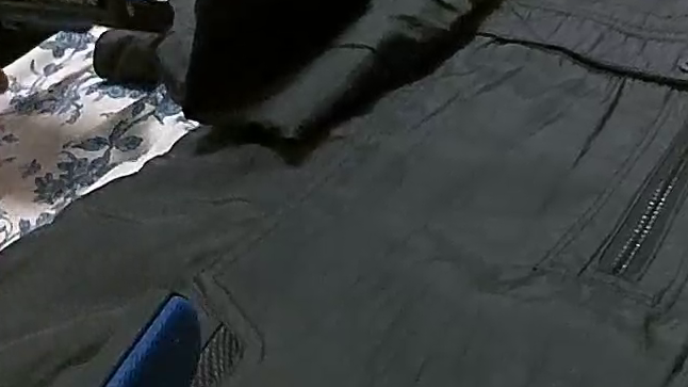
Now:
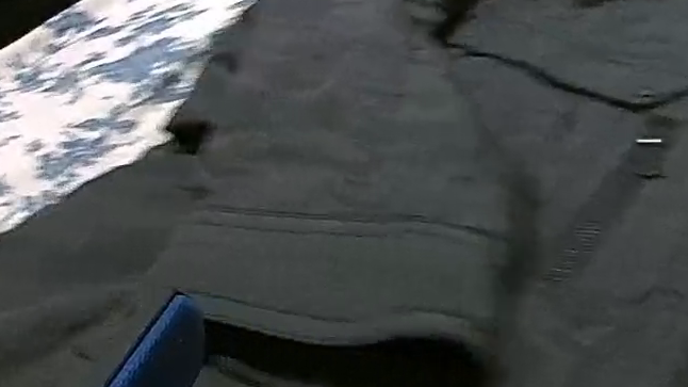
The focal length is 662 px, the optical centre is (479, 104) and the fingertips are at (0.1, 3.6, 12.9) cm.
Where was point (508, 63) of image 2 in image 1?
[543, 48]
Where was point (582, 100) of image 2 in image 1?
[625, 81]
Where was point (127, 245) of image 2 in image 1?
[132, 264]
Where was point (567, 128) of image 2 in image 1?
[612, 110]
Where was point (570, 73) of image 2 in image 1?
[610, 54]
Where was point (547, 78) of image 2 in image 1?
[586, 61]
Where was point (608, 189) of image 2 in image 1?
[663, 170]
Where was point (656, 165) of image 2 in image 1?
out of view
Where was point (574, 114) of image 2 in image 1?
[619, 96]
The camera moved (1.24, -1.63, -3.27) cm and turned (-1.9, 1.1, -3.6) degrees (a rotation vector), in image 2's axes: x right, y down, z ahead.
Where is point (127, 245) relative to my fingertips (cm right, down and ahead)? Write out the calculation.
Match in image 1: (132, 264)
Lens distortion: large, but it has little effect on this depth
Without the rotation = (132, 264) rotated by (1.9, -1.1, 3.6) degrees = (109, 220)
Parallax in y = 220 - 245 = -25 px
Pixels from centre = 220 - 104 = 116 px
Depth = (focal length * move down - pixels from centre * move ahead) / parallax = (662 * (-1.63) - 116 * (-3.27)) / (-25) = (-1079.06 - (-379.32)) / (-25) = -699.74 / (-25) = 28.0 cm
Right of the camera ~ -16.9 cm
Down from the camera ~ 6.8 cm
From the fingertips = (right, down, depth) - fingertips = (-16.9, 6.8, 28.0) - (0.1, 3.6, 12.9) = (-17.0, 3.2, 15.1) cm
If I closed now, would that point be between the fingertips? no
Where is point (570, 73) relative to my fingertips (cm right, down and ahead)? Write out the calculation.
Match in image 1: (610, 54)
Lens distortion: small
Without the rotation = (610, 54) rotated by (1.9, -1.1, 3.6) degrees = (601, 40)
Parallax in y = 40 - 73 = -33 px
Pixels from centre = 40 - 104 = -64 px
Depth = (focal length * move down - pixels from centre * move ahead) / parallax = (662 * (-1.63) - (-64) * (-3.27)) / (-33) = (-1079.06 - 209.28) / (-33) = -1288.34 / (-33) = 39.0 cm
Right of the camera = (x - centre x) * depth / focal length = (570 - 479) * 39.0 / 662 = 5.4 cm
Down from the camera = (y - centre y) * depth / focal length = (73 - 104) * 39.0 / 662 = -1.8 cm
From the fingertips = (right, down, depth) - fingertips = (5.4, -1.8, 39.0) - (0.1, 3.6, 12.9) = (5.3, -5.4, 26.1) cm
If I closed now, would that point be between the fingertips? no
